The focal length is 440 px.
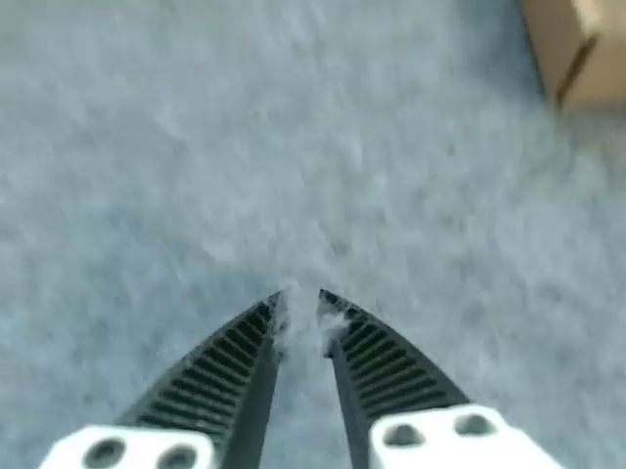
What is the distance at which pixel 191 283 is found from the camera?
0.17 metres

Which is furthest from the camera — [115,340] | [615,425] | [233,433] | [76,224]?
[76,224]

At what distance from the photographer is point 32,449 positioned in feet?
0.54

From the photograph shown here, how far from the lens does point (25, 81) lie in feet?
0.76

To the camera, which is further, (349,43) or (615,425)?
(349,43)

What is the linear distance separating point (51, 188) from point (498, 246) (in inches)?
7.57

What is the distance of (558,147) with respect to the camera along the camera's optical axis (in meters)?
0.16

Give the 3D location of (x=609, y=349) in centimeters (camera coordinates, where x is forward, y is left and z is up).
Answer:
(13.7, -9.2, -3.6)

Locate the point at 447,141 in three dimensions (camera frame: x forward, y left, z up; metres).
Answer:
(0.170, -0.052, 0.035)

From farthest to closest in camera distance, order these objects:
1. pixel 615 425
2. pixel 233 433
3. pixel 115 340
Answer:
pixel 115 340, pixel 615 425, pixel 233 433

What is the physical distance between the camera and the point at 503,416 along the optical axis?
0.14 meters

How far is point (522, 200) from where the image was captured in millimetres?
157

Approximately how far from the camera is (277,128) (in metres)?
0.19

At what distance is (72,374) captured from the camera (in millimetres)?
171

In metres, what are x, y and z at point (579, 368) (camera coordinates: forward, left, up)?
(0.137, -0.082, -0.042)

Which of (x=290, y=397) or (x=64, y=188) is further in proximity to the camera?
(x=64, y=188)

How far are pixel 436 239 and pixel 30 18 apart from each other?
0.837 feet

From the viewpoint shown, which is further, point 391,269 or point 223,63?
point 223,63

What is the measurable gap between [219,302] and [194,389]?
0.257ft

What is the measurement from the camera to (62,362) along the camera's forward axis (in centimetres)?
17.3

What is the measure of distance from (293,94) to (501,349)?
129 mm

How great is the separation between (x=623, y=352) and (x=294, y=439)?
10.7cm

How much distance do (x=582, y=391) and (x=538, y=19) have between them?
13.0cm
